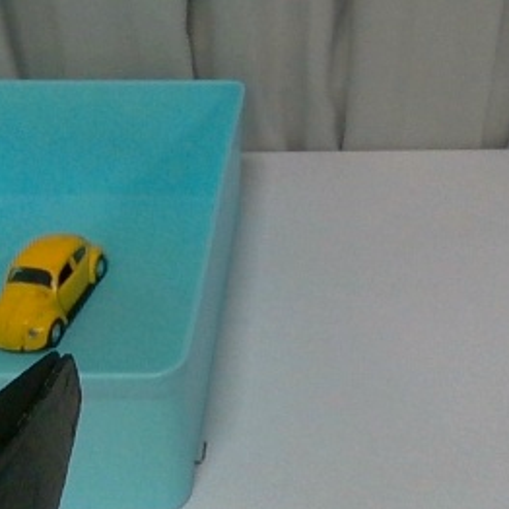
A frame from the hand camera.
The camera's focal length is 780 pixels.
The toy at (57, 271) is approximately 4.7 cm in width.
